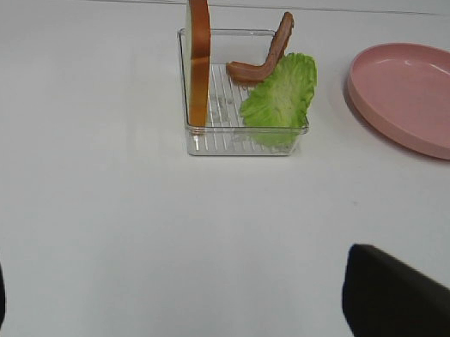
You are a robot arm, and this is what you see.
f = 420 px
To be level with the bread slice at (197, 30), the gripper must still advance 34.3 cm.
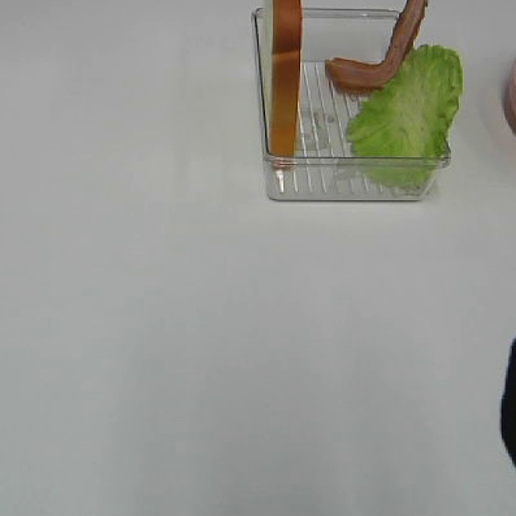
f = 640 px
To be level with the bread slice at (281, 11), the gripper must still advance 34.3 cm.
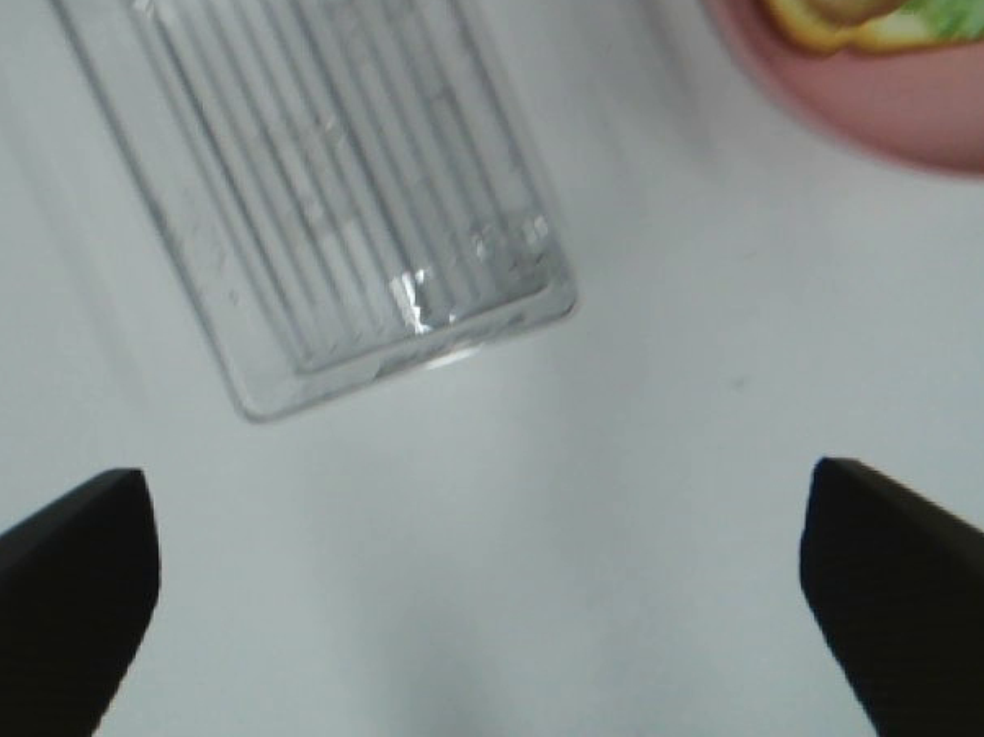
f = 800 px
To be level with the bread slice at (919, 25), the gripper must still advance 20.4 cm.
